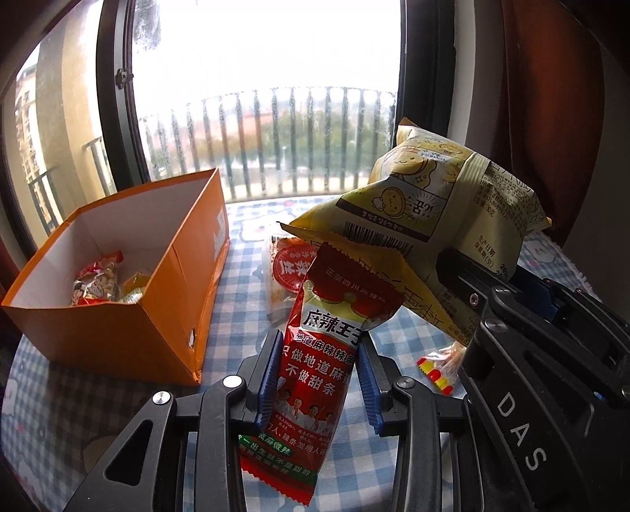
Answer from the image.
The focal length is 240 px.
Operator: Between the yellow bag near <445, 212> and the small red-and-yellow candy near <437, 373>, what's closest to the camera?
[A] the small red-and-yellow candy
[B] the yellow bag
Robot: B
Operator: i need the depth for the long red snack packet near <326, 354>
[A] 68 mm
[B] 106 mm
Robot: B
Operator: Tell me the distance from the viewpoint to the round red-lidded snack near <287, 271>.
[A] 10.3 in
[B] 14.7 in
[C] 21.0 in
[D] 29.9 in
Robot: A
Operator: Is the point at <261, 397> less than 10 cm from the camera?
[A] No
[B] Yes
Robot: B
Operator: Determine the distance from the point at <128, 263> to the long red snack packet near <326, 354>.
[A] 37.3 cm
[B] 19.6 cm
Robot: A
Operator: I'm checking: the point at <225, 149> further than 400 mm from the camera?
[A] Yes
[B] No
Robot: A
